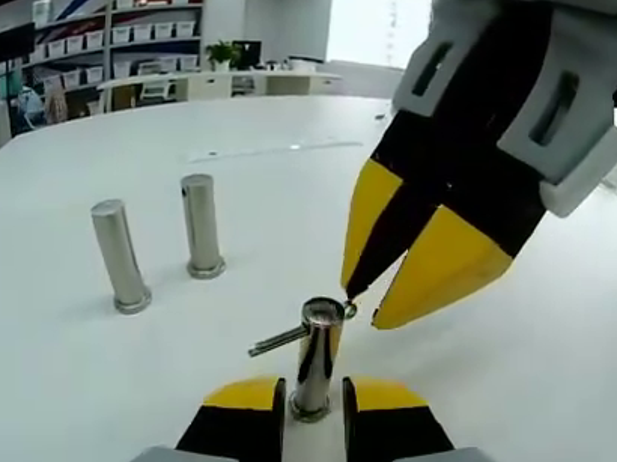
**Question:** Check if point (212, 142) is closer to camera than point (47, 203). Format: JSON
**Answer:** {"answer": false}

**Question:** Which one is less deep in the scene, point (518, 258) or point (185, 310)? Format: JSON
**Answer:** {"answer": "point (185, 310)"}

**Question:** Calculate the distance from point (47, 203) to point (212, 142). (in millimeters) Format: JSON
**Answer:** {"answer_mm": 274}

